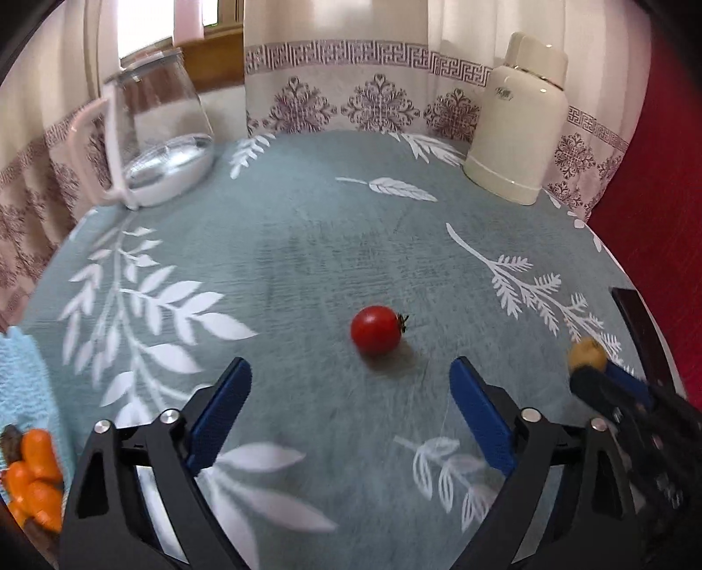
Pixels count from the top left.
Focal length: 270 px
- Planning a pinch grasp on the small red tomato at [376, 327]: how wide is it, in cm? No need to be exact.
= 3
